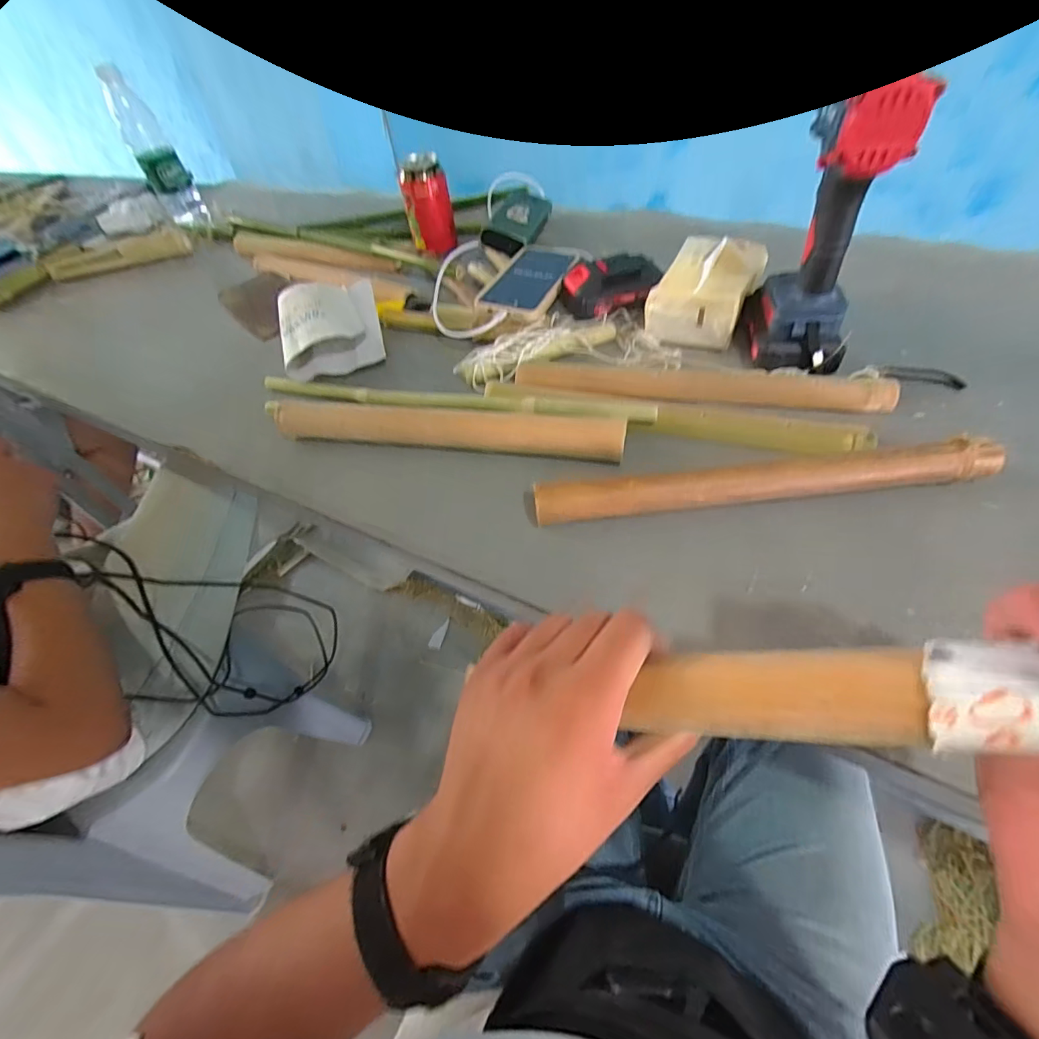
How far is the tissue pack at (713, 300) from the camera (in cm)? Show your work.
Edge pixels: (732, 237), (675, 346)
Real size ~ 13.2 cm
Apparent size = sqrt((732 - 675)**2 + (346 - 237)**2) = 123 px
Focal length ~ 490 px
Distance from the camera = focal length * real size / apparent size = 490 * 13.2 / 123 = 52.6 cm
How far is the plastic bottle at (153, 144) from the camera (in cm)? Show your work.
Edge pixels: (99, 64), (200, 225)
Real size ~ 30.8 cm
Apparent size = sqrt((200 - 99)**2 + (225 - 64)**2) = 190 px
Distance from the camera = focal length * real size / apparent size = 490 * 30.8 / 190 = 79.4 cm
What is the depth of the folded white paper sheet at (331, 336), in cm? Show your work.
Edge pixels: (279, 330), (382, 330)
Real size ~ 12.0 cm
Apparent size = 382 - 279 = 103 px
Distance from the camera = focal length * real size / apparent size = 490 * 12.0 / 103 = 57.1 cm
